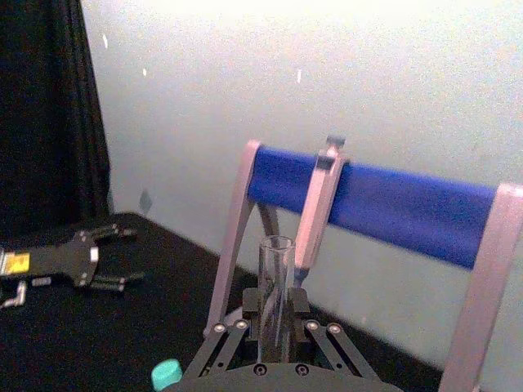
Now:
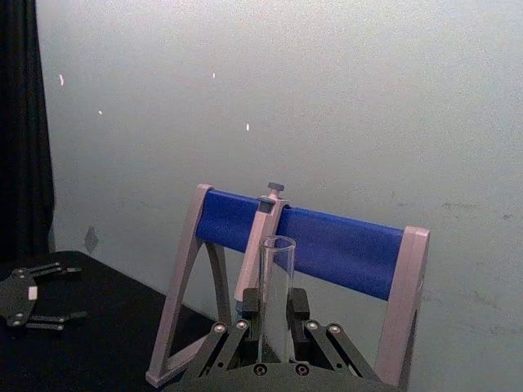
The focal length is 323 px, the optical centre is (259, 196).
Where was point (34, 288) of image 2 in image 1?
[95, 250]
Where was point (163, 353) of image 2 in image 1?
[220, 311]
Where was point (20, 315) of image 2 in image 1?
[84, 276]
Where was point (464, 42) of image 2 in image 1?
out of view
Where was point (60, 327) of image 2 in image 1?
[122, 287]
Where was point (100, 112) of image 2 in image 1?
[144, 72]
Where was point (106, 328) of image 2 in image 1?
[165, 287]
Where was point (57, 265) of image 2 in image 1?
[114, 227]
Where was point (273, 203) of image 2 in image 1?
[332, 161]
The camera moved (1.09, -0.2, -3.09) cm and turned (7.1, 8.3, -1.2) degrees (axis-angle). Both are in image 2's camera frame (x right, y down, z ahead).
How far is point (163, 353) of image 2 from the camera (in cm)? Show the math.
In image 1: (220, 311)
Lens distortion: small
Without the rotation = (220, 311) rotated by (-7.1, -8.3, 1.2) degrees = (165, 361)
Disparity in y = 361 - 353 = 8 px, too small to triangulate
Estimated depth ≈ 42.9 cm
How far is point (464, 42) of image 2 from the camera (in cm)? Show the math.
In image 1: out of view, so can't triangulate
Estimated depth ≈ 34.8 cm
